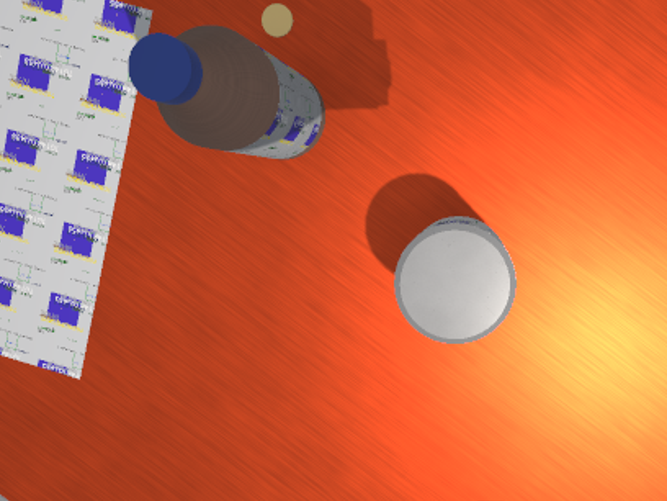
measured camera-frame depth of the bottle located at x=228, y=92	358mm
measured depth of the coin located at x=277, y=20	519mm
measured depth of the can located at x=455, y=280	402mm
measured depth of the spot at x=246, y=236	541mm
